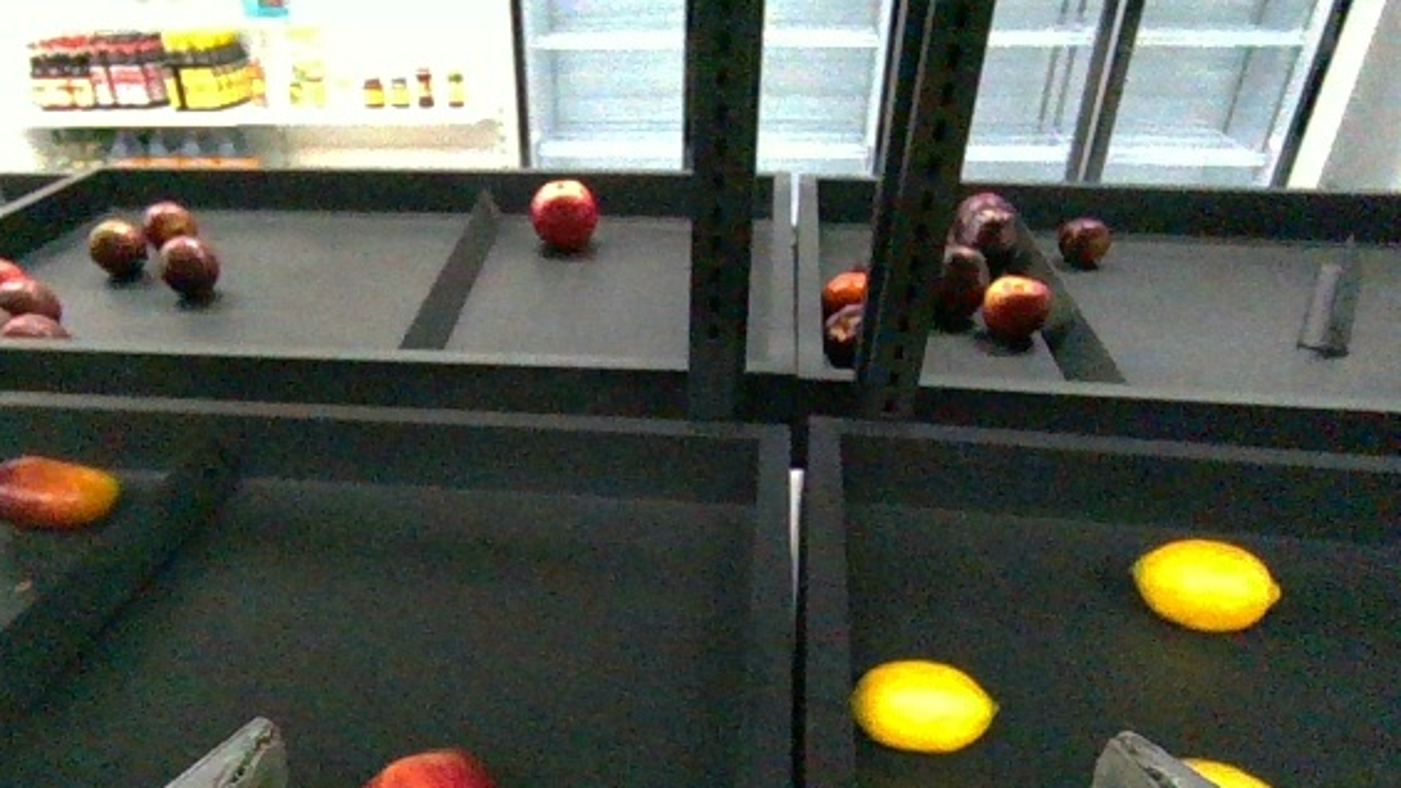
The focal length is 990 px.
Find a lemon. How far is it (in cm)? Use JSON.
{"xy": [918, 704], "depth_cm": 61.1}
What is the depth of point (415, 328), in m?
1.15
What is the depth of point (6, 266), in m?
1.31
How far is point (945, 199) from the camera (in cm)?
78.7
